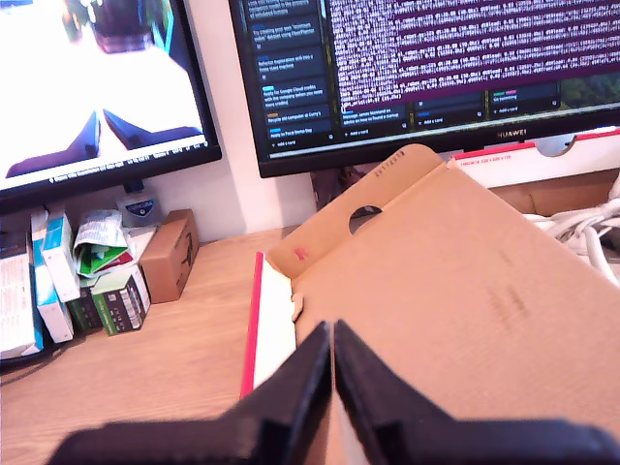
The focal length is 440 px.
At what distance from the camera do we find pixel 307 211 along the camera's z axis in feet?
2.13

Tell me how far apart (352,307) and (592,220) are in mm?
180

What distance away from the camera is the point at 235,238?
2.079ft

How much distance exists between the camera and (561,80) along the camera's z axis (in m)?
0.46

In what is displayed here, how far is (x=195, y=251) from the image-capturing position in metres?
0.59

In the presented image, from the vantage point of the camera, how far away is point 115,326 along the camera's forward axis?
437 mm

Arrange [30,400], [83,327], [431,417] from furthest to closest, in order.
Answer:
[83,327], [30,400], [431,417]

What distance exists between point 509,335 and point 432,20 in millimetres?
345

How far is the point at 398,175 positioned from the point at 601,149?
200 mm

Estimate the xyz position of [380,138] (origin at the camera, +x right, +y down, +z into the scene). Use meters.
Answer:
(0.064, -0.113, 0.478)

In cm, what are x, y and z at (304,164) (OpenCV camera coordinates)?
(-1.8, -8.6, 48.6)

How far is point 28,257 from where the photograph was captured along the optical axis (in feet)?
1.50

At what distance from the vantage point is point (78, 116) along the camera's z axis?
451 mm

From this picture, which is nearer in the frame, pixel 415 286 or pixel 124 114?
pixel 415 286

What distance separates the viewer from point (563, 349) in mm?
196

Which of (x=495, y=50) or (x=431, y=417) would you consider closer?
(x=431, y=417)

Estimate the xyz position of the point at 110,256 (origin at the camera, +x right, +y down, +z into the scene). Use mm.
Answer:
(-216, 15, 452)

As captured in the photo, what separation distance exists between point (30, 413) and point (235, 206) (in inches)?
13.81

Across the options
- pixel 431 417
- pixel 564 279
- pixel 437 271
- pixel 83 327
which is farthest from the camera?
pixel 83 327

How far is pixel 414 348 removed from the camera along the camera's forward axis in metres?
0.26

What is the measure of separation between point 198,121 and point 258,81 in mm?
101

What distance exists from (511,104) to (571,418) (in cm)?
37.8

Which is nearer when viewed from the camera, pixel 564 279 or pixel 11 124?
pixel 564 279
